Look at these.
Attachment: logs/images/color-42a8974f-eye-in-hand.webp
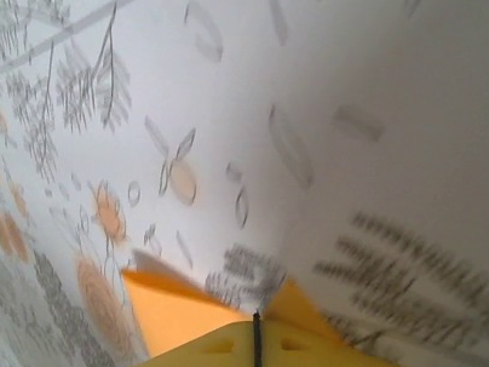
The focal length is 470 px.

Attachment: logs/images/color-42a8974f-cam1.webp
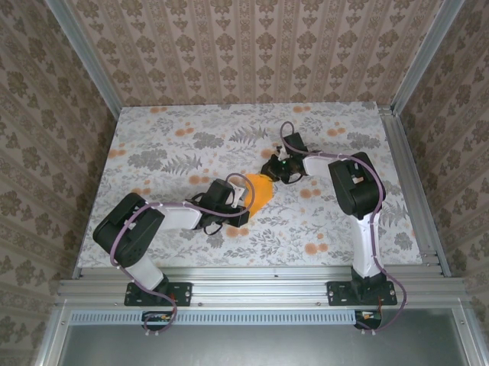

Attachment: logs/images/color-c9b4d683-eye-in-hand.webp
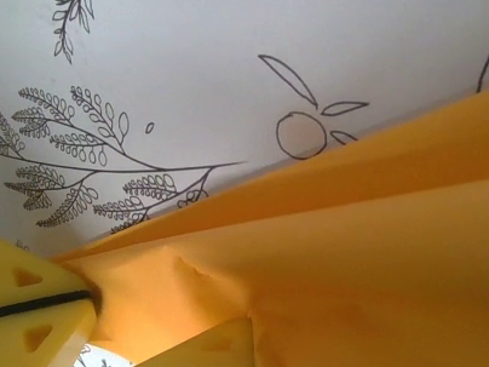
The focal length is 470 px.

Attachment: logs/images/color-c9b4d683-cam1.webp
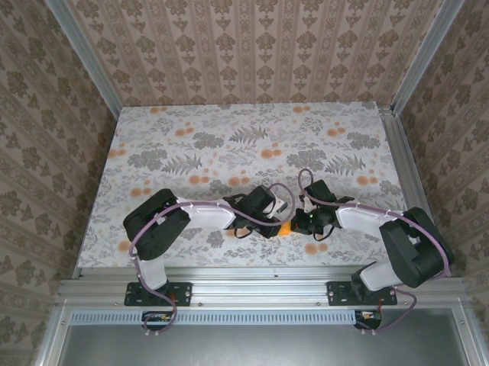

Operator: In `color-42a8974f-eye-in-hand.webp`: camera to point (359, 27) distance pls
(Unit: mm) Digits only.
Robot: 56
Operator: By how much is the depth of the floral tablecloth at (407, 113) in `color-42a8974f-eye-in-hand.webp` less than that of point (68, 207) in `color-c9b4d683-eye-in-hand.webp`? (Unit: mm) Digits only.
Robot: 59
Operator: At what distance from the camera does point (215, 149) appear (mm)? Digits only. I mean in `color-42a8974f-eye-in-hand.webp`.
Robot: 87
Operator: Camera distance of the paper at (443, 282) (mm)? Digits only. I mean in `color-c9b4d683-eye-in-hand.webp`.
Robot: 64
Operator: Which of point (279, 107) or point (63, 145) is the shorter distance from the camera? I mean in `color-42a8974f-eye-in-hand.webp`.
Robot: point (279, 107)
